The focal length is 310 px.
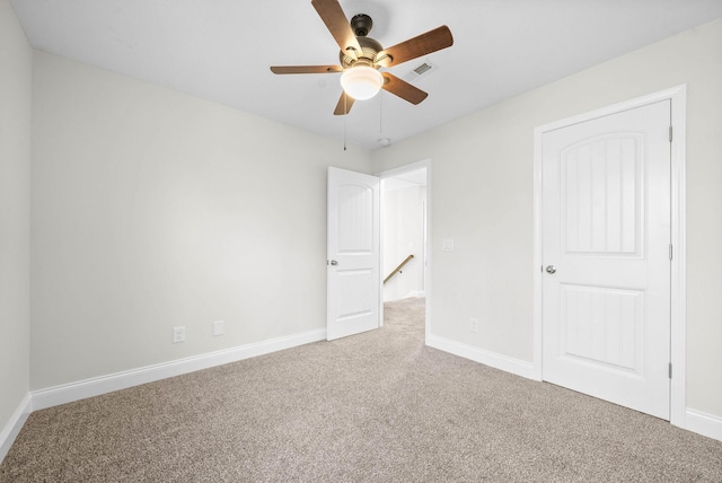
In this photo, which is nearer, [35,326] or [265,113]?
[35,326]

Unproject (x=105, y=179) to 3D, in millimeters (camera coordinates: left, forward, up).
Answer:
(1915, 2328, 461)

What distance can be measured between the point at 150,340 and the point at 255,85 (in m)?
2.25

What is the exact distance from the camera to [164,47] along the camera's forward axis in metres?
2.09

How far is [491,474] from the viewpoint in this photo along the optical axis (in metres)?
1.49

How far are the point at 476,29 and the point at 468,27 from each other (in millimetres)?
55

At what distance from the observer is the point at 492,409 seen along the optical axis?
210 cm

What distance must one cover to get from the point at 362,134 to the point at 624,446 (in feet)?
11.1

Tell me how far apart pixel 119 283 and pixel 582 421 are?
3370mm

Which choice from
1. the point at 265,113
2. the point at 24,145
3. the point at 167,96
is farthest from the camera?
the point at 265,113

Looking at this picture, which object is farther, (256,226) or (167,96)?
(256,226)

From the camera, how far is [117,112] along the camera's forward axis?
238 cm

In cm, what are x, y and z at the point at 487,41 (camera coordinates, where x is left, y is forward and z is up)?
(-81, 198, 127)

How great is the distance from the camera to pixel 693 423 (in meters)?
1.85

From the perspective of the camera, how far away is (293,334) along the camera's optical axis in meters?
3.41

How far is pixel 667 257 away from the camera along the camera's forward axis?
198cm

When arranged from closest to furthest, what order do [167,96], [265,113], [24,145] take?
[24,145] < [167,96] < [265,113]

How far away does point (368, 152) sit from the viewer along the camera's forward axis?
4191mm

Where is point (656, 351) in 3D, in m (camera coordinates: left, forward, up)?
(-1.92, 2.02, -0.72)

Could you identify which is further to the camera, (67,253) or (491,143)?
(491,143)

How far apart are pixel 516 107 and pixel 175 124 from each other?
295cm

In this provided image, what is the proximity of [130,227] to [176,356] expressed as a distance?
114 cm

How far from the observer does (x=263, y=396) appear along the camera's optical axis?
2271 millimetres
